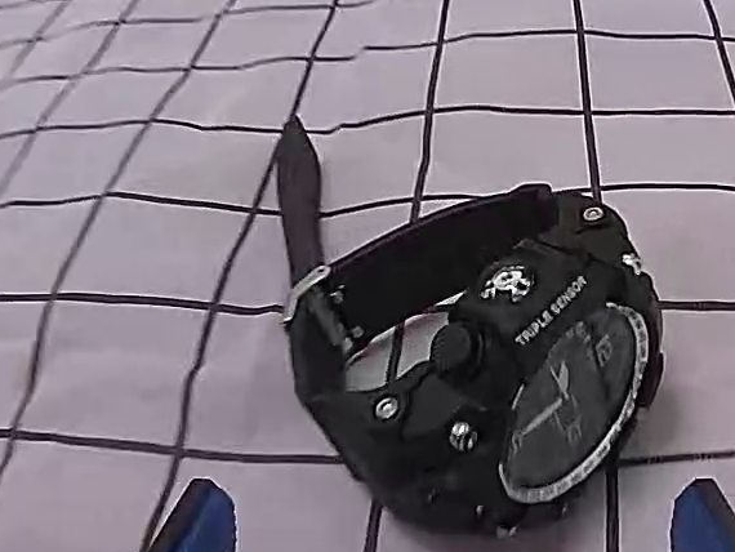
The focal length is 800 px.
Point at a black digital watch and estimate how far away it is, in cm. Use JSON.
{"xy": [546, 360], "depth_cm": 12.0}
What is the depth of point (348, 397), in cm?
13.1
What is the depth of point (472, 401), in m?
0.119
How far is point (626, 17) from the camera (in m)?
0.260
